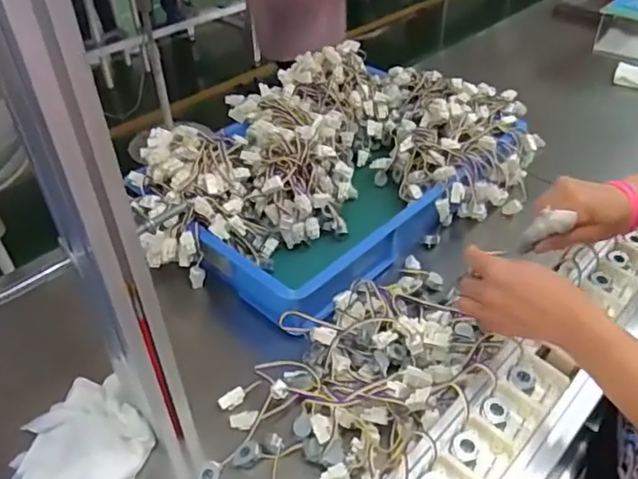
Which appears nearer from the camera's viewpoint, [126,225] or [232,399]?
[126,225]

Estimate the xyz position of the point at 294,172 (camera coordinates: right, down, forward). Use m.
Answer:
(-0.038, -0.106, 0.880)

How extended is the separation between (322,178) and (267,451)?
44.0 centimetres

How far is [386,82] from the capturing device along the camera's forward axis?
1173 millimetres

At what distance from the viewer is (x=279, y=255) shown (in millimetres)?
908

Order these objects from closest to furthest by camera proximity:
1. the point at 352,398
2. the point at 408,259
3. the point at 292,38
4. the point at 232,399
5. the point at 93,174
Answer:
the point at 93,174 → the point at 352,398 → the point at 232,399 → the point at 408,259 → the point at 292,38

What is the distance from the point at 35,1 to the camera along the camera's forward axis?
34.0 centimetres

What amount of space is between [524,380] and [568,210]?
0.582 feet

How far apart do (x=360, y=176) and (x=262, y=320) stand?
362 mm

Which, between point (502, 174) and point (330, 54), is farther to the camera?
point (330, 54)

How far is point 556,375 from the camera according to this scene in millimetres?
556

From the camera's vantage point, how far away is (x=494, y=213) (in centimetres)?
97.9

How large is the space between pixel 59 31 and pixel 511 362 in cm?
48.7

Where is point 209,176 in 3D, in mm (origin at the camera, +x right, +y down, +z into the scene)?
(-166, -96, 860)

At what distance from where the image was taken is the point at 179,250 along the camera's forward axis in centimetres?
83.0

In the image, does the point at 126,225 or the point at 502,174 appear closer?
the point at 126,225

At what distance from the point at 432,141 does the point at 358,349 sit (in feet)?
1.35

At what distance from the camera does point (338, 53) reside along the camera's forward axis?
115.3 cm

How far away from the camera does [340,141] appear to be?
107.6 cm

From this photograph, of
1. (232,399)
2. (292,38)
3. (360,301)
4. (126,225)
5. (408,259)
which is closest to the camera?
(126,225)

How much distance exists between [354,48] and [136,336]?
83.2cm

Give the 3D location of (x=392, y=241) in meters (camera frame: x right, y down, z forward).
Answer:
(0.113, 0.002, 0.854)

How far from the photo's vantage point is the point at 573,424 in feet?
1.73
